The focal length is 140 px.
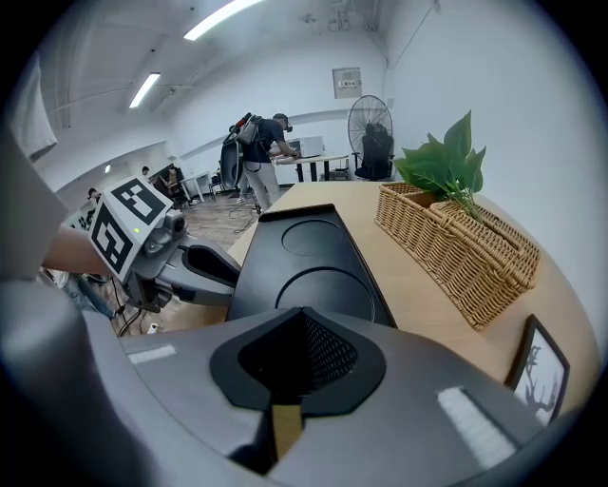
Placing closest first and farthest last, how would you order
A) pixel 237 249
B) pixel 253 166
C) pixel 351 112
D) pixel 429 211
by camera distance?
pixel 429 211 < pixel 237 249 < pixel 253 166 < pixel 351 112

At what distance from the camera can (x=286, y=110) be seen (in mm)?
2112

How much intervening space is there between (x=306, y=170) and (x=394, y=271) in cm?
271.1

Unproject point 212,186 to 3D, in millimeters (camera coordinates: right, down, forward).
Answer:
(-2478, -1375, 3309)

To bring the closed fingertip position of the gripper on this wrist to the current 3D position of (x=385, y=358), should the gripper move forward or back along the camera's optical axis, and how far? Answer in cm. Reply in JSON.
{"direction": "back", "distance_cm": 6.4}

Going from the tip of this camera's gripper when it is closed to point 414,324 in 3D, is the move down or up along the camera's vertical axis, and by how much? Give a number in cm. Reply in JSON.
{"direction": "down", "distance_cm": 5.4}

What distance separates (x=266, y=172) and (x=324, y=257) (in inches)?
55.80

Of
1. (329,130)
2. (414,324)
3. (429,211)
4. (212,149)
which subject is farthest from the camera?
(212,149)

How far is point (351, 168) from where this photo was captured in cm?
242.8

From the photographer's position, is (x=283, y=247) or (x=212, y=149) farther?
(x=212, y=149)

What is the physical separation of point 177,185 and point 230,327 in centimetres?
521.7

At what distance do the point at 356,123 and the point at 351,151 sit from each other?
1.671ft

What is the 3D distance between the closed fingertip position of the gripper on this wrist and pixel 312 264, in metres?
0.054

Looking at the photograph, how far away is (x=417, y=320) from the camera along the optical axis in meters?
0.139

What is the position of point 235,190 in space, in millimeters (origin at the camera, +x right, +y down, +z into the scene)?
(-1928, -1314, 3603)

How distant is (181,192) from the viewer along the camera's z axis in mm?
3429

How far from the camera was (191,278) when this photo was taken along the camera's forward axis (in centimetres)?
12.8

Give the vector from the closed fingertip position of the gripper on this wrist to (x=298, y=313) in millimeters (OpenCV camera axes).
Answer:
(2, 2, -8)

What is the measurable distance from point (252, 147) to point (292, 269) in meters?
1.406

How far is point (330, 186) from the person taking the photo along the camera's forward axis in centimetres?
58.4

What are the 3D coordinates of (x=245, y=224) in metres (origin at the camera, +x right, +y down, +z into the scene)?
(-0.873, -0.197, 1.999)

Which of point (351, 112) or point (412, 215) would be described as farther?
point (351, 112)

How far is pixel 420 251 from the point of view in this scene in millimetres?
204

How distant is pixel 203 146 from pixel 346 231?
4498 millimetres

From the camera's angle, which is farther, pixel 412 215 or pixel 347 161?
pixel 347 161

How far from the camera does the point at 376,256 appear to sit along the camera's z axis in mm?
239

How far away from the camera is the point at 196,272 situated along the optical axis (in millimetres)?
136
